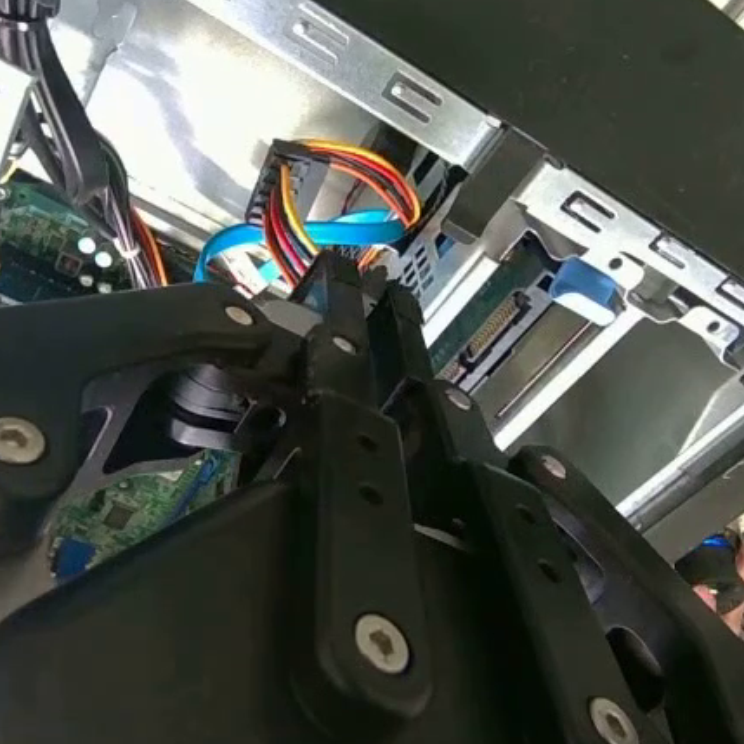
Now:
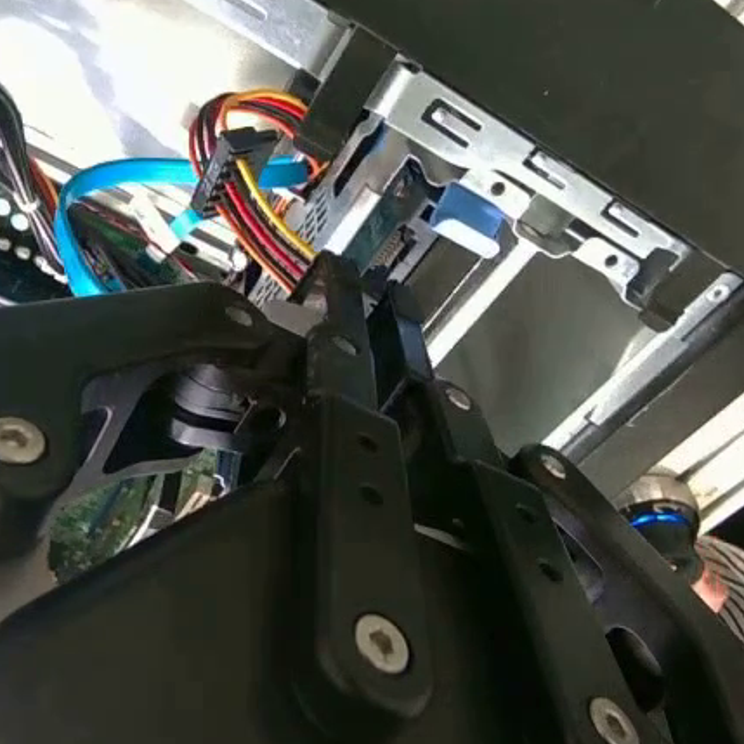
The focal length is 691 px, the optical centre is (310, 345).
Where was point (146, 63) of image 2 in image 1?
[229, 110]
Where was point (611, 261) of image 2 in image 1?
[713, 326]
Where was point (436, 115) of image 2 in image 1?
[574, 205]
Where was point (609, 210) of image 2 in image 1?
[723, 287]
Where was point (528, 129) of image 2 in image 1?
[658, 219]
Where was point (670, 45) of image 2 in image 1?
out of view
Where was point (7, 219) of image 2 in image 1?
[91, 256]
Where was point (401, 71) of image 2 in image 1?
[545, 166]
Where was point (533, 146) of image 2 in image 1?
[659, 232]
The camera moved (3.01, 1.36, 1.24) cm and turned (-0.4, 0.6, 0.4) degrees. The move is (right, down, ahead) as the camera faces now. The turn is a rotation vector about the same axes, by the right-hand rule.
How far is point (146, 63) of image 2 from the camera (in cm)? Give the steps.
In image 1: (229, 110)
Lens distortion: small
Without the rotation = (229, 110) rotated by (0.4, -0.6, -0.4) degrees = (220, 105)
Shift in x = 220 − 146 = 74 px
Pixels from centre = 220 − 310 = -90 px
Depth = (focal length × move right − pixels from centre × move ahead) / shift = (691 × 3.01 − (-90) × 1.24) / 74 = (2079.91 − (-111.6)) / 74 = 2191.51 / 74 = 29.6 cm
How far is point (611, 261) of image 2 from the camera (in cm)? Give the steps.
In image 1: (713, 326)
Lens distortion: small
Without the rotation = (713, 326) rotated by (0.4, -0.6, -0.4) degrees = (703, 319)
Shift in x = 703 − 611 = 92 px
Pixels from centre = 703 − 310 = 393 px
Depth = (focal length × move right − pixels from centre × move ahead) / shift = (691 × 3.01 − 393 × 1.24) / 92 = (2079.91 − 487.32) / 92 = 1592.59 / 92 = 17.3 cm
